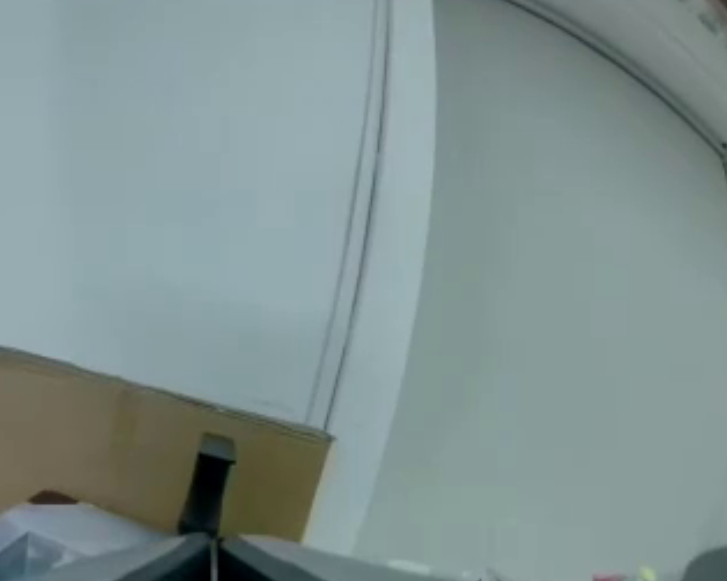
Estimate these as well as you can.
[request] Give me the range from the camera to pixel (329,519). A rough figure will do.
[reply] ~48 cm.
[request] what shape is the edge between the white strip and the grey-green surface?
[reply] A curved arc.
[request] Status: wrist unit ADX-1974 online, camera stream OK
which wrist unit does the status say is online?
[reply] The wrist unit online is ADX-1974.
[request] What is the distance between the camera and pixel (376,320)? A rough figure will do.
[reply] ~57 cm.
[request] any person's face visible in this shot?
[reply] No, none visible.
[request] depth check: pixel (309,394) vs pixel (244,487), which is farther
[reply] Pixel (309,394).
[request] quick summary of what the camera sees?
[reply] A tilted view of pale, smooth wall-like surfaces with brown cardboard at the lower left and dark gripper parts along the bottom edge.
